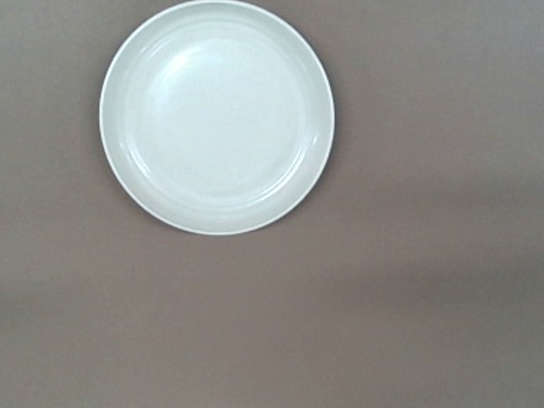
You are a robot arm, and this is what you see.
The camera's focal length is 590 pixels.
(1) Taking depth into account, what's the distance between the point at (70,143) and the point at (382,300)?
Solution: Around 12.8 inches
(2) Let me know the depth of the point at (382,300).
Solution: Around 22.1 inches
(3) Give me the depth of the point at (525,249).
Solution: Around 21.9 inches
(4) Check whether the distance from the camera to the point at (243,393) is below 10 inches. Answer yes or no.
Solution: No
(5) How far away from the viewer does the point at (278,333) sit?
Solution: Around 22.3 inches
